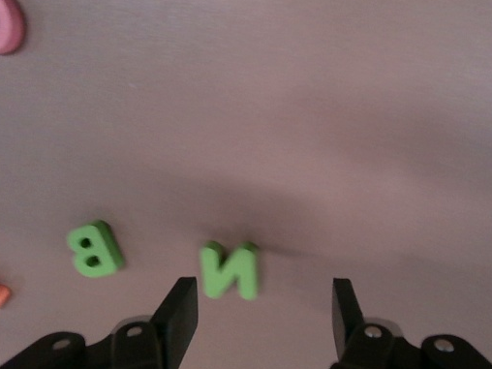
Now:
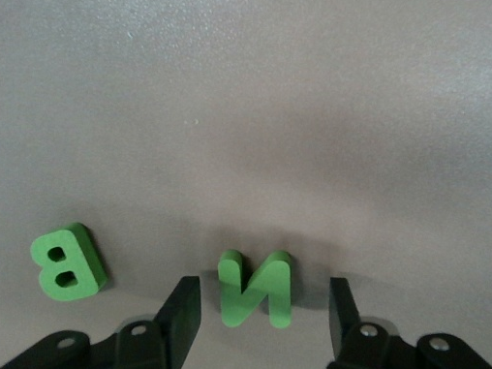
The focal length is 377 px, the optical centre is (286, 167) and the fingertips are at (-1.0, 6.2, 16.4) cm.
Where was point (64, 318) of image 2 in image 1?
[91, 290]
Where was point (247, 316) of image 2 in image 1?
[224, 290]
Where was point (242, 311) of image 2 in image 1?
[220, 287]
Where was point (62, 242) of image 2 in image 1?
[89, 234]
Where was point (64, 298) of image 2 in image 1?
[91, 275]
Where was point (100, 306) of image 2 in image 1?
[117, 282]
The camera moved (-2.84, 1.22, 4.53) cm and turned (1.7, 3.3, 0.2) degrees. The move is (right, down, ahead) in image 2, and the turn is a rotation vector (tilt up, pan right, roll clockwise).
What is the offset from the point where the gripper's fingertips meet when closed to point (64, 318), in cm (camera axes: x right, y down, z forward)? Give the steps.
Same point in image 1: (91, 290)
Lens distortion: small
With the camera's turn undone = (91, 290) rotated by (-1.7, -3.3, -0.2) degrees = (61, 308)
Shift in y = 308 − 318 = -10 px
Pixels from centre = 308 − 167 = 141 px
Depth = (focal length × move down − pixels from centre × move ahead) ÷ shift = (377 × 1.22 − 141 × 4.53) ÷ (-10) = (459.94 − 638.73) ÷ (-10) = -178.79 ÷ (-10) = 17.9 cm
Right of the camera ≈ -10.7 cm
Down from the camera ≈ 7.2 cm
From the fingertips = (right, down, depth) − fingertips = (-10.7, 7.2, 17.9) − (-1.0, 6.2, 16.4) = (-9.7, 1.0, 1.5) cm
Between the fingers? no
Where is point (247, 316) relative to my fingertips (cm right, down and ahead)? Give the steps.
Same point in image 1: (224, 290)
Lens distortion: small
With the camera's turn undone = (224, 290) rotated by (-1.7, -3.3, -0.2) degrees = (201, 304)
Shift in x = 201 − 247 = -46 px
Pixels from centre = 201 − 286 = -85 px
Depth = (focal length × move right − pixels from centre × move ahead) ÷ shift = (377 × (-2.84) − (-85) × 4.53) ÷ (-46) = (-1070.68 − (-385.05)) ÷ (-46) = -685.63 ÷ (-46) = 14.9 cm
Right of the camera = (x − centre x) × depth ÷ focal length = (247 − 286) × 14.9 ÷ 377 = -1.5 cm
Down from the camera = (y − centre y) × depth ÷ focal length = (316 − 167) × 14.9 ÷ 377 = 5.9 cm
From the fingertips = (right, down, depth) − fingertips = (-1.5, 5.9, 14.9) − (-1.0, 6.2, 16.4) = (-0.5, -0.3, -1.5) cm
Between the fingers? yes
